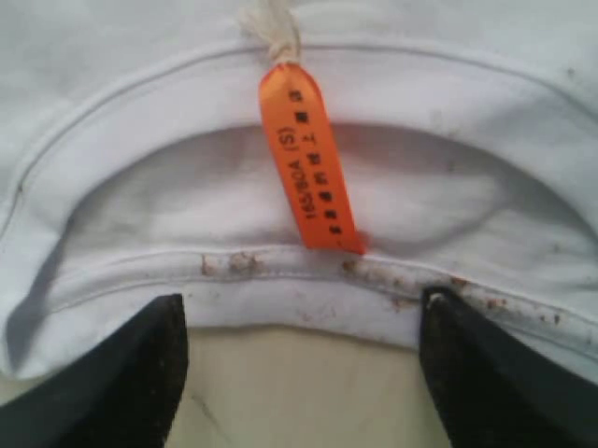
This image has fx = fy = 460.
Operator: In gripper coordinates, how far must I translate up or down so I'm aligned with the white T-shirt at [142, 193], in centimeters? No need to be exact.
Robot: 3 cm up
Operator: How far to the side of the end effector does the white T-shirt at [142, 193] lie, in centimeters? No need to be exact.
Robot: 4 cm left
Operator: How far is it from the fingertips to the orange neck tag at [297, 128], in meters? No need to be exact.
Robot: 0.05 m
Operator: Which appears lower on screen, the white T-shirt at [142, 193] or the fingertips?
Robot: the fingertips
